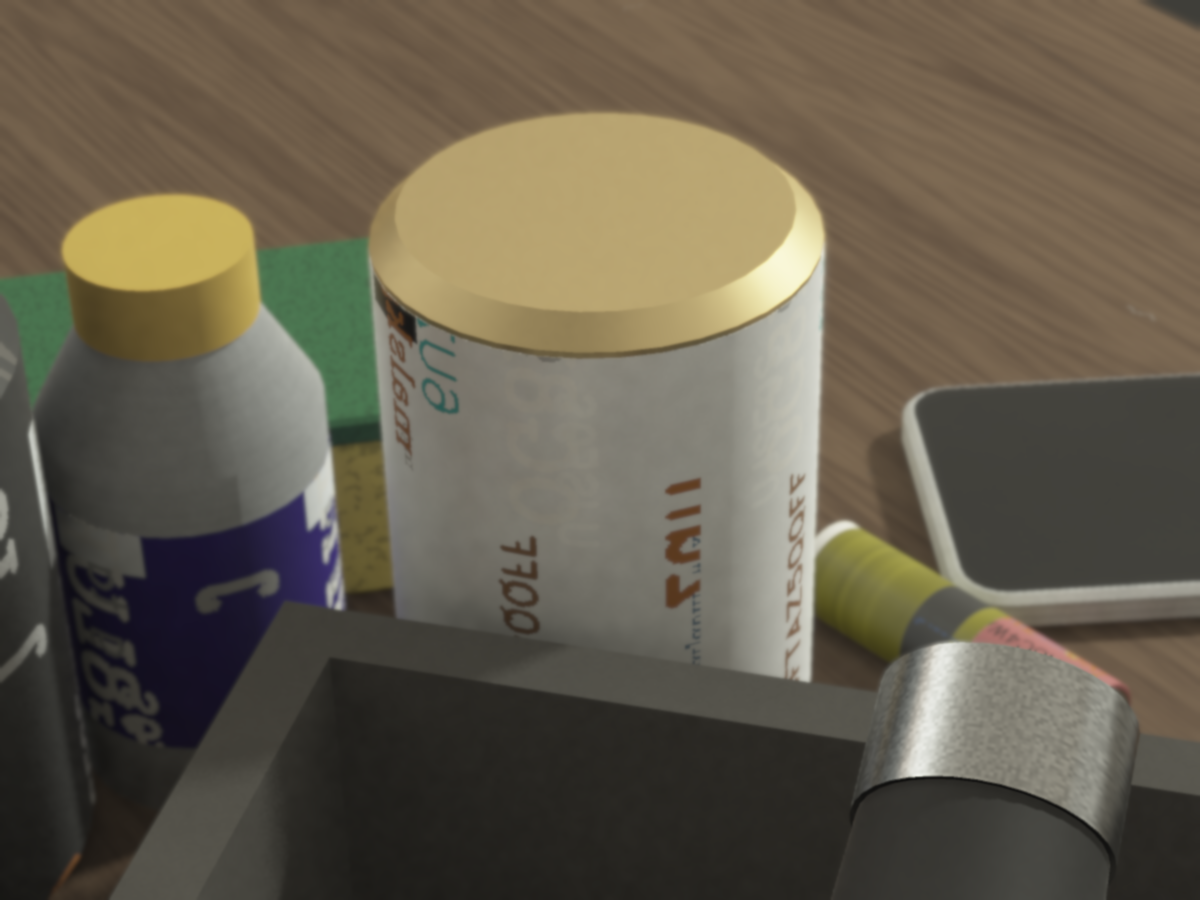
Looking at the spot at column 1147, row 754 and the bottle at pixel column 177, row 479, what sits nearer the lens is the spot at column 1147, row 754.
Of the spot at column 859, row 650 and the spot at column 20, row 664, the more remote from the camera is the spot at column 859, row 650.
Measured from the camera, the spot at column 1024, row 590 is 50.0 cm away.
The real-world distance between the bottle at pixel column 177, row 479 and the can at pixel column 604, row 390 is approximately 8.9 cm.
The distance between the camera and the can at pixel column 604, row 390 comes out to 37.0 cm.
